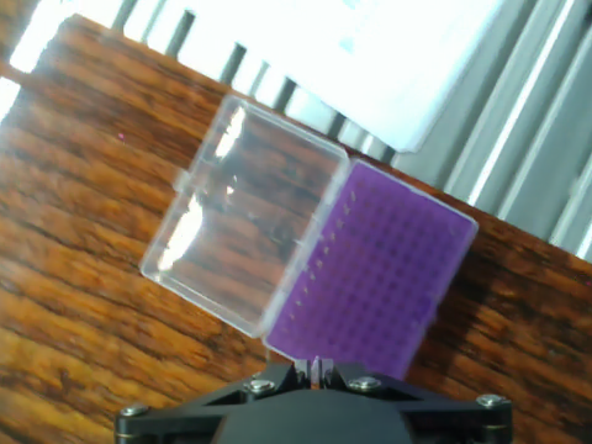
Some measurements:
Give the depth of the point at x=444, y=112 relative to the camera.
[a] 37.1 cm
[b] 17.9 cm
a
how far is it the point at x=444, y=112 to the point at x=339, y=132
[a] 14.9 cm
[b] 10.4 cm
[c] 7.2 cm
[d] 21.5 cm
c
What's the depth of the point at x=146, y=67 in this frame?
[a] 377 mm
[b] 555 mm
a
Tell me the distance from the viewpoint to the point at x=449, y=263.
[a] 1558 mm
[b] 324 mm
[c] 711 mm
b
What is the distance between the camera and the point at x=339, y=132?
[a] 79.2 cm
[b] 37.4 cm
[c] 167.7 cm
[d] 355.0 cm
b
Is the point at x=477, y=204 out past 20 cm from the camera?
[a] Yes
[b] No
a
